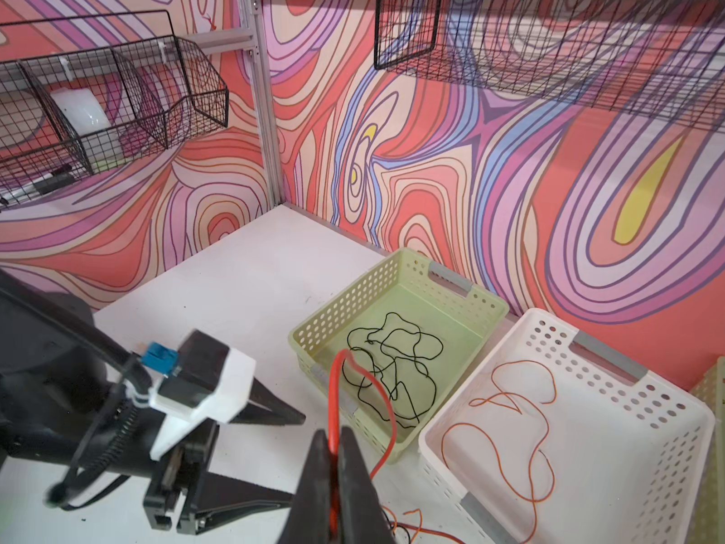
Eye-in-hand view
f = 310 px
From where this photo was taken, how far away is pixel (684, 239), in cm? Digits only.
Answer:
44.4
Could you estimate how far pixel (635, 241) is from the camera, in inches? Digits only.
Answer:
18.7
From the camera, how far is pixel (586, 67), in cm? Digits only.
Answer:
41.6
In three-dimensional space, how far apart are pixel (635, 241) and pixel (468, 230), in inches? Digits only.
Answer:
9.0
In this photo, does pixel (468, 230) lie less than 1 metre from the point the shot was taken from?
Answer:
Yep
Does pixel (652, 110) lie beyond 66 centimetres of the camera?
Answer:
Nope
